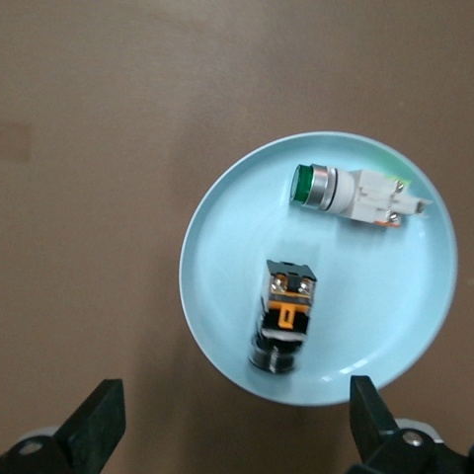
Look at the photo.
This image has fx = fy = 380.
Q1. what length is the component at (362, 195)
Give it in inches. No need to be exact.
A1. 3 inches

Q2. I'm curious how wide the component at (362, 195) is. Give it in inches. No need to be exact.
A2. 1 inch

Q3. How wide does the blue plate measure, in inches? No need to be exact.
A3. 7 inches

